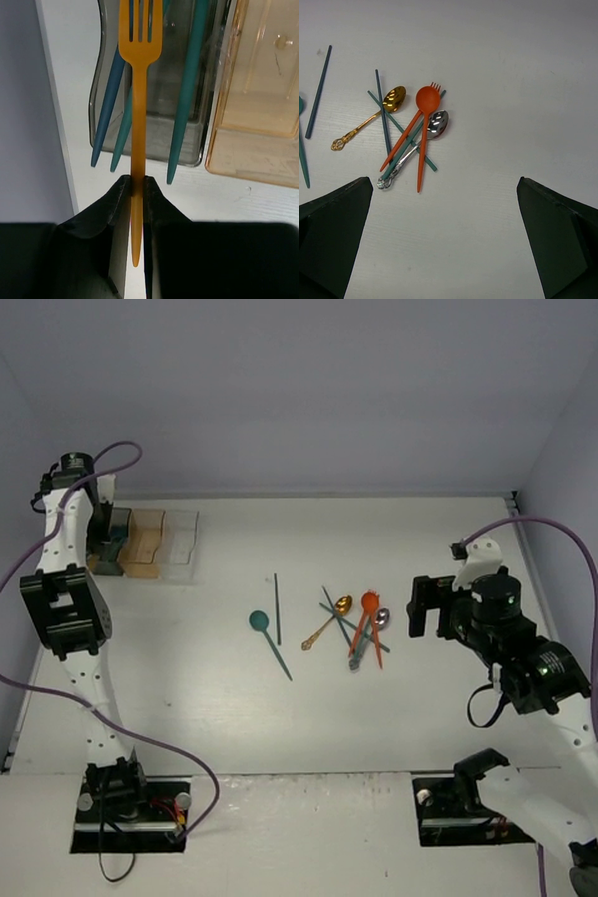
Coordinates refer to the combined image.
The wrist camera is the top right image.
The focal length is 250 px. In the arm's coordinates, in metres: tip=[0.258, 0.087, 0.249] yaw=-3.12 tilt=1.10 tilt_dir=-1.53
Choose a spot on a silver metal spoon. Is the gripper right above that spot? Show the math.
Silver metal spoon: at (437, 123)
Going straight down, the gripper lands at: (451, 199)
Gap right in the picture ≈ -0.020 m
Gap up in the picture ≈ 0.119 m
Picture right, in the arm's axes = (cos(yaw), sin(yaw)) = (cos(-3.12), sin(-3.12)) = (-1.000, -0.022)
Picture up, in the arm's axes = (-sin(yaw), cos(yaw)) = (0.022, -1.000)
Move = gap right × picture right + gap up × picture up = -0.020 × (-1.000, -0.022) + 0.119 × (0.022, -1.000) = (0.023, -0.119) m
Target = tip + move = (0.258, 0.087) + (0.023, -0.119) = (0.281, -0.032) m
Length of the move = √(0.023² + (-0.119)²) = 0.121 m
Lined up (within 0.02 m)? 0.121 ≥ 0.02, so no
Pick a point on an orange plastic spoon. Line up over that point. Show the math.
Orange plastic spoon: at (426, 100)
Going straight down, the gripper lands at: (451, 199)
Gap right in the picture ≈ -0.038 m
Gap up in the picture ≈ 0.163 m
Picture right, in the arm's axes = (cos(yaw), sin(yaw)) = (cos(-3.12), sin(-3.12)) = (-1.000, -0.022)
Picture up, in the arm's axes = (-sin(yaw), cos(yaw)) = (0.022, -1.000)
Move = gap right × picture right + gap up × picture up = -0.038 × (-1.000, -0.022) + 0.163 × (0.022, -1.000) = (0.042, -0.162) m
Target = tip + move = (0.258, 0.087) + (0.042, -0.162) = (0.300, -0.075) m
Length of the move = √(0.042² + (-0.162)²) = 0.167 m
Lined up to begin with (within 0.02 m)? 0.167 ≥ 0.02, so no
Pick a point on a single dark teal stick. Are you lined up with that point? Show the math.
Single dark teal stick: at (319, 90)
Going straight down, the gripper lands at: (451, 199)
Gap right in the picture ≈ -0.240 m
Gap up in the picture ≈ 0.195 m
Picture right, in the arm's axes = (cos(yaw), sin(yaw)) = (cos(-3.12), sin(-3.12)) = (-1.000, -0.022)
Picture up, in the arm's axes = (-sin(yaw), cos(yaw)) = (0.022, -1.000)
Move = gap right × picture right + gap up × picture up = -0.240 × (-1.000, -0.022) + 0.195 × (0.022, -1.000) = (0.244, -0.190) m
Target = tip + move = (0.258, 0.087) + (0.244, -0.190) = (0.502, -0.103) m
Length of the move = √(0.244² + (-0.190)²) = 0.309 m
Lined up (within 0.02 m)? 0.309 ≥ 0.02, so no
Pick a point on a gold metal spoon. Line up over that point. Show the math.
Gold metal spoon: at (393, 99)
Going straight down, the gripper lands at: (451, 199)
Gap right in the picture ≈ -0.094 m
Gap up in the picture ≈ 0.165 m
Picture right, in the arm's axes = (cos(yaw), sin(yaw)) = (cos(-3.12), sin(-3.12)) = (-1.000, -0.022)
Picture up, in the arm's axes = (-sin(yaw), cos(yaw)) = (0.022, -1.000)
Move = gap right × picture right + gap up × picture up = -0.094 × (-1.000, -0.022) + 0.165 × (0.022, -1.000) = (0.098, -0.163) m
Target = tip + move = (0.258, 0.087) + (0.098, -0.163) = (0.356, -0.076) m
Length of the move = √(0.098² + (-0.163)²) = 0.190 m
Lined up to begin with (within 0.02 m)? 0.190 ≥ 0.02, so no
